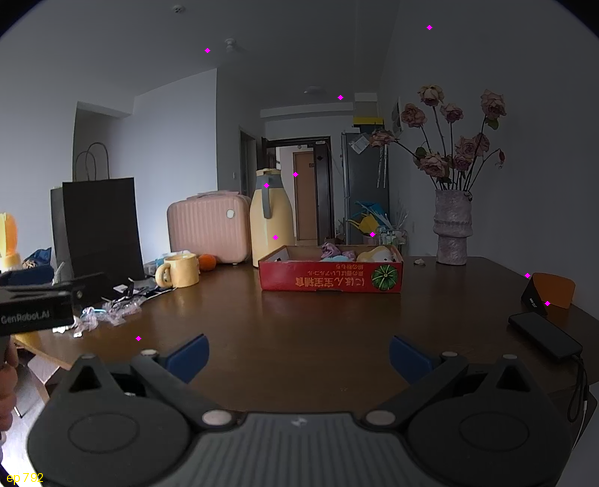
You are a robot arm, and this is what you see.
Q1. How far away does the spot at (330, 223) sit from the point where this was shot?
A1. 503cm

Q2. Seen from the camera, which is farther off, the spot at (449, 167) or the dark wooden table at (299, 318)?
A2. the spot at (449, 167)

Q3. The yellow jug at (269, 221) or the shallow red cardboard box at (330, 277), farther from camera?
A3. the yellow jug

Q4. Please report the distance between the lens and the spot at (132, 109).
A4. 282cm

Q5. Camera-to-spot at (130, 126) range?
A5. 289cm

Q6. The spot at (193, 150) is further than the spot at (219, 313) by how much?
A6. 236cm

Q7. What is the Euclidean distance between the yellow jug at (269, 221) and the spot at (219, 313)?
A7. 38cm

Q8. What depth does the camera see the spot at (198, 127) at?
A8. 280cm

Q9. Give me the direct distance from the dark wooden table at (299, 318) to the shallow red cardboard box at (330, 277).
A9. 15cm

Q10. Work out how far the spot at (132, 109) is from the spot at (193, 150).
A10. 133cm

